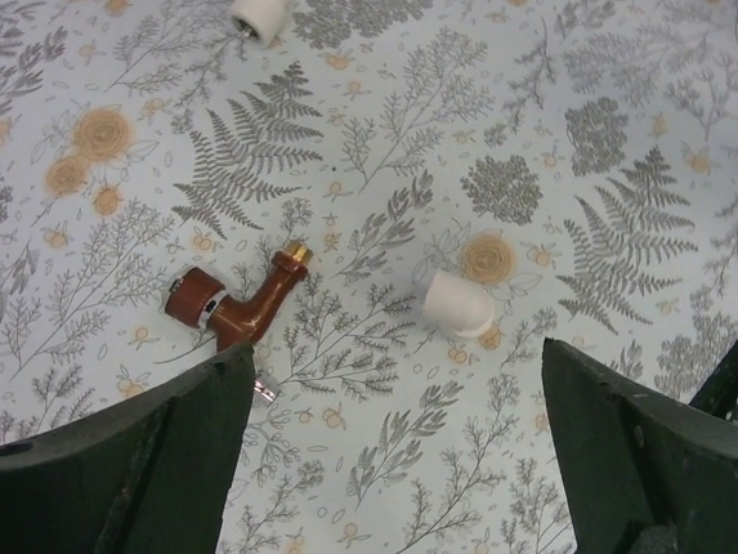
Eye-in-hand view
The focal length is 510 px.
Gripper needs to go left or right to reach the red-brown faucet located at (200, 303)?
left
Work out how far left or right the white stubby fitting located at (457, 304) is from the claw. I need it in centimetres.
3.6 cm to the right
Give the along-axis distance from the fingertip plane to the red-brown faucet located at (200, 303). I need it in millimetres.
128 mm
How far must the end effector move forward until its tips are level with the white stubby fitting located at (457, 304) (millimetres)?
116 mm
